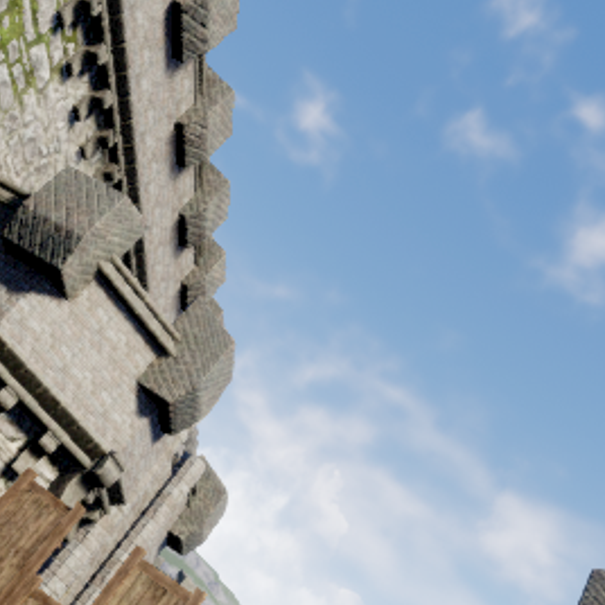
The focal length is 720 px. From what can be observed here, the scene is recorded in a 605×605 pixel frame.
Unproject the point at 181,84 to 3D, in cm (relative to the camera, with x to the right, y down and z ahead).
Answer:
(-290, -494, 1661)

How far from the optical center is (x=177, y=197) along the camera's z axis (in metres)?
19.0

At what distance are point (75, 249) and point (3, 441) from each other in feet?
11.3

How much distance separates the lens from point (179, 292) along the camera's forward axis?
22.0 m

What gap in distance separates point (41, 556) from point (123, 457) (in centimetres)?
338

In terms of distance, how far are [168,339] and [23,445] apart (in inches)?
126

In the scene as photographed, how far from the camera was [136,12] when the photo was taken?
1391 centimetres

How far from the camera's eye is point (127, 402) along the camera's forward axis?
12.6 metres

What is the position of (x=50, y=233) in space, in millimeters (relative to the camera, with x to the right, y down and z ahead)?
(-4233, -1119, 11564)

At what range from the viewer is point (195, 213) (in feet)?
64.1

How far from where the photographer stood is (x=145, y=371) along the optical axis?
507 inches

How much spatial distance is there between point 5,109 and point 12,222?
218 cm

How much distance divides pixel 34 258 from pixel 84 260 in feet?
2.68

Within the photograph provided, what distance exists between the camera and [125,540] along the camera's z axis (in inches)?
633

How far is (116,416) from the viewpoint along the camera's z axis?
1238cm

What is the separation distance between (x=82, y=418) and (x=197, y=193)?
30.7ft

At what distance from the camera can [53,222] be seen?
38.1 feet

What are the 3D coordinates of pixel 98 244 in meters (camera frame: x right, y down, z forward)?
(-3.55, -0.96, 12.00)
